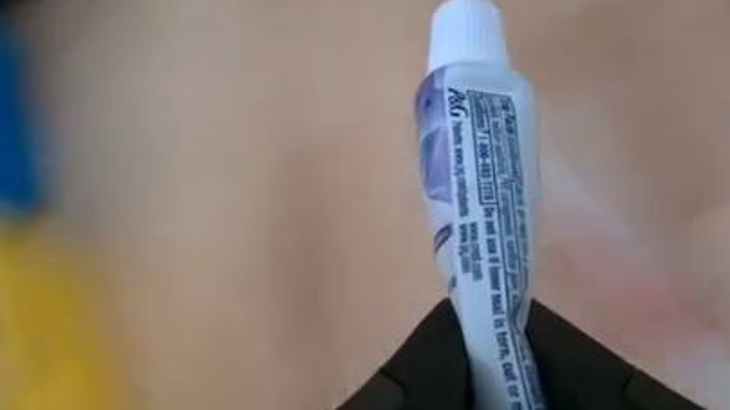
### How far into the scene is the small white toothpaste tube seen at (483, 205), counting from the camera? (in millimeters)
The depth of the small white toothpaste tube seen at (483, 205) is 88 millimeters.

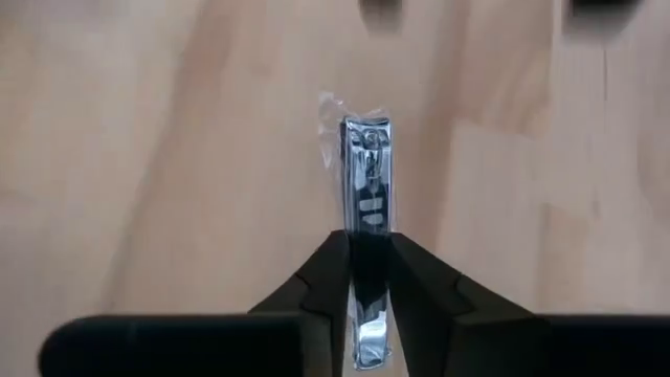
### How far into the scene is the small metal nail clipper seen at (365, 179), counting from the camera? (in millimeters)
The depth of the small metal nail clipper seen at (365, 179) is 98 millimeters.

